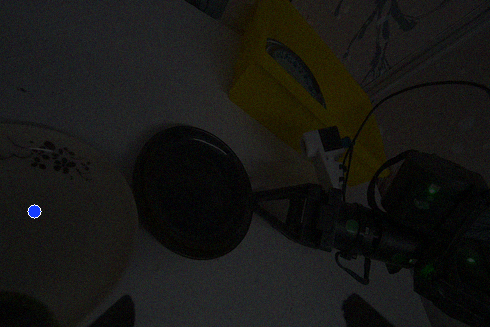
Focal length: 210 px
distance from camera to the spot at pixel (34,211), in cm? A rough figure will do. 17 centimetres
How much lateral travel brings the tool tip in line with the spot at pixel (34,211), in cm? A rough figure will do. left by 16 centimetres
